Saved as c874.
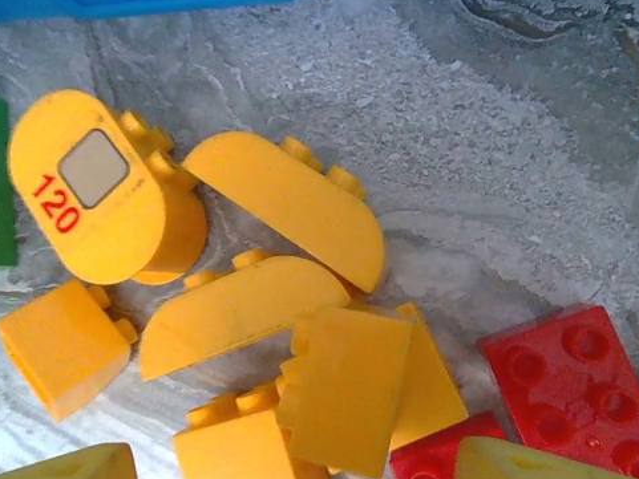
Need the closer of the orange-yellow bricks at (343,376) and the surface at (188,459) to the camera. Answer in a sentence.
Comparing the orange-yellow bricks at (343,376) with the surface at (188,459), the nearer to the camera is the orange-yellow bricks at (343,376).
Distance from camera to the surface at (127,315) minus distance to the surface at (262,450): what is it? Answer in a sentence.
The front-to-back separation from the surface at (262,450) back to the surface at (127,315) is 4.4 centimeters.
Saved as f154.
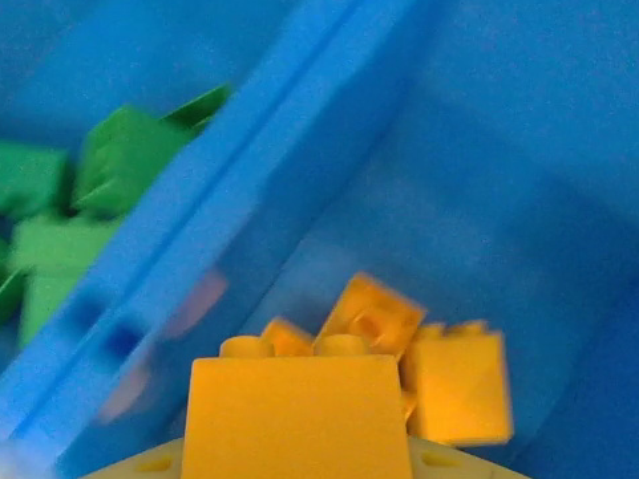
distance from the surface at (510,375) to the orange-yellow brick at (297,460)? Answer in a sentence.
The segment joining the surface at (510,375) and the orange-yellow brick at (297,460) has a length of 17.5 centimeters.
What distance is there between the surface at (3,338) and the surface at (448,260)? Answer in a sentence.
Between the surface at (3,338) and the surface at (448,260), the distance is 19.3 centimeters.
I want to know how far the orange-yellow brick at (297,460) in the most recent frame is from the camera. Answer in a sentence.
The orange-yellow brick at (297,460) in the most recent frame sits 7.1 centimeters from the camera.
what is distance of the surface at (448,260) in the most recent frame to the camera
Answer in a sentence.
From the lens, the surface at (448,260) in the most recent frame is about 23.2 centimeters away.
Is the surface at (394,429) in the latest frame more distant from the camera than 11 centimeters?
No.
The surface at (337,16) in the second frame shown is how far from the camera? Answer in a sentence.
The depth of the surface at (337,16) in the second frame shown is 13.3 centimeters.
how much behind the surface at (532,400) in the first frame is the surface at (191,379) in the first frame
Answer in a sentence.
The depth offset of the surface at (191,379) in the first frame relative to the surface at (532,400) in the first frame is 3.9 centimeters.
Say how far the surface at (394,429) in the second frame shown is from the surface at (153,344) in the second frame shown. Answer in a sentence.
The distance of the surface at (394,429) in the second frame shown from the surface at (153,344) in the second frame shown is about 6.5 centimeters.
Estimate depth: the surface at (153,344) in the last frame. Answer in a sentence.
The camera's distance to the surface at (153,344) in the last frame comes out to 11.7 centimeters.
